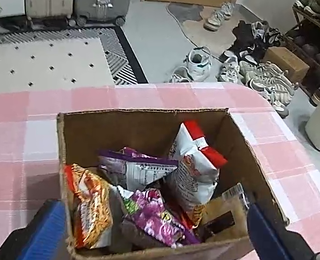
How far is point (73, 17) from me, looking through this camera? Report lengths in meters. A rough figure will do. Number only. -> 1.83
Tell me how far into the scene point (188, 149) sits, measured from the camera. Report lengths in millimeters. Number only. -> 335
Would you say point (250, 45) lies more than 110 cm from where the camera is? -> yes
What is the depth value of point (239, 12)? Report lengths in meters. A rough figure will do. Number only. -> 2.80
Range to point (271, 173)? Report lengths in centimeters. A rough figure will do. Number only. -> 49
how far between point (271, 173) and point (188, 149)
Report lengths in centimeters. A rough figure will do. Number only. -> 24
